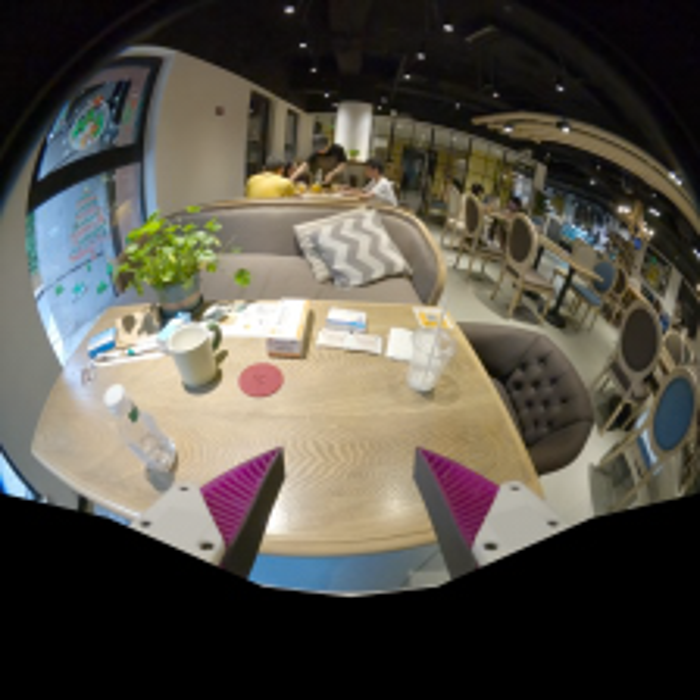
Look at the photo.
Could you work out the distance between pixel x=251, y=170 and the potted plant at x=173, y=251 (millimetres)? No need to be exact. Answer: About 3756 mm
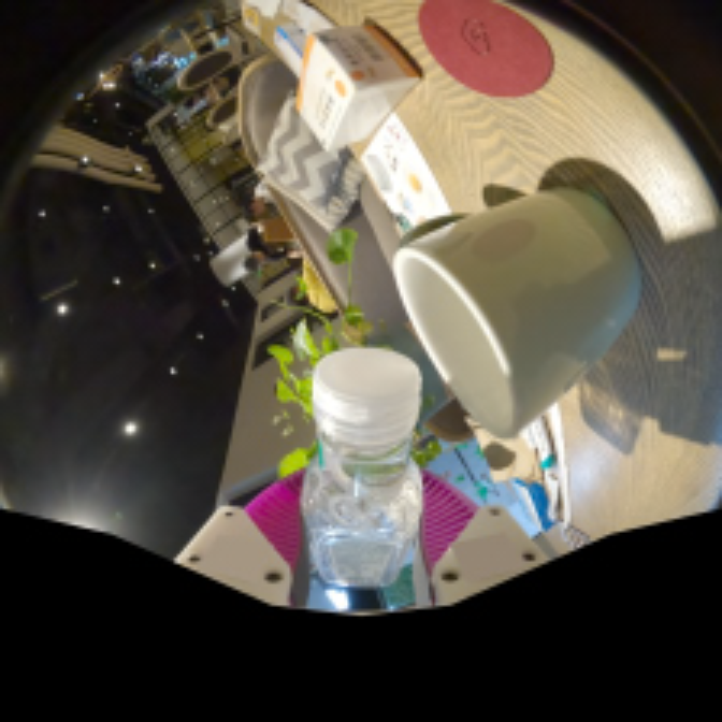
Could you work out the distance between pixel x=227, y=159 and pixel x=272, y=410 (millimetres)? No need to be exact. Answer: About 5296 mm
